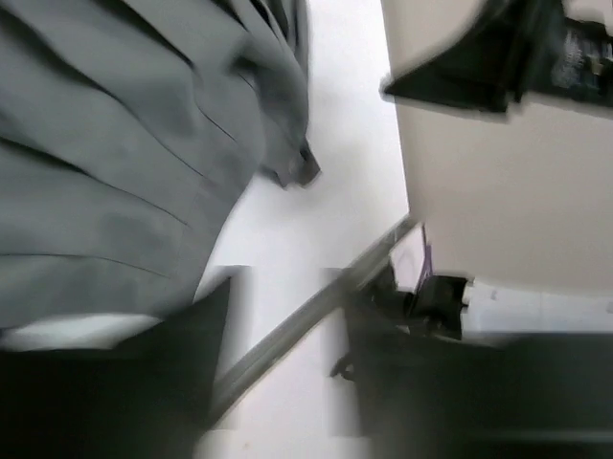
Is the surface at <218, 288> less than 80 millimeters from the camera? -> Nope
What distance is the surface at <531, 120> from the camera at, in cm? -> Close to 64 centimeters.
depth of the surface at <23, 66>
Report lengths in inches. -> Somewhere near 8 inches.
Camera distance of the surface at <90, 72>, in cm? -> Maybe 24 centimeters.
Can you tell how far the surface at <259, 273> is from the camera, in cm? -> Approximately 39 centimeters.
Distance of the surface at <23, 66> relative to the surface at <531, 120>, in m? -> It's about 0.71 meters.
